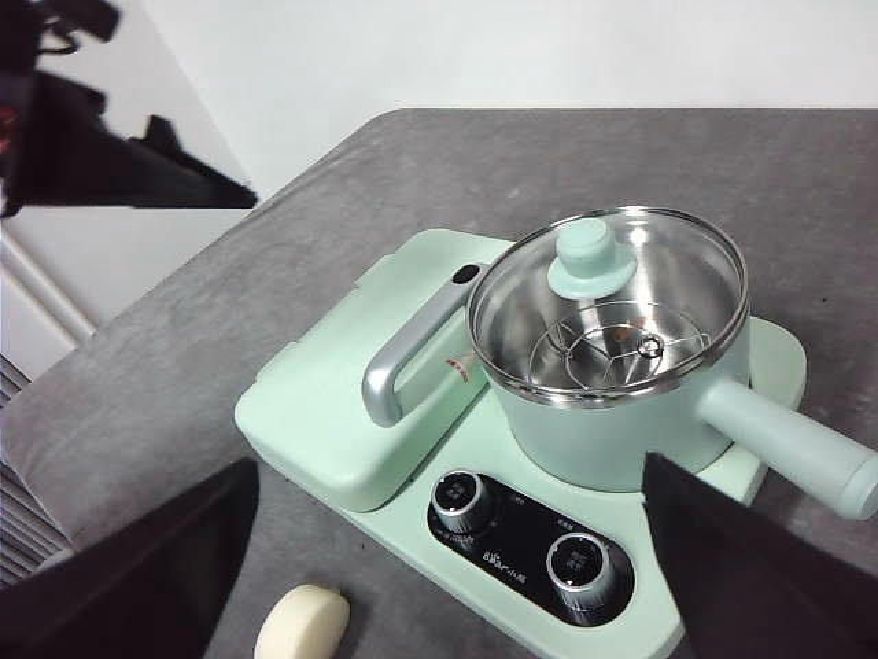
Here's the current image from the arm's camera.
### If the lid knob and the handle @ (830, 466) swapped places, would the lid knob end up farther left in the picture?
no

### Scanning the photo from top to bottom, do you reach the handle after the lid knob?
yes

### Which would be the incorrect pick if the instruction was 'take the one on the right in this view', the lid knob or the handle?
the lid knob

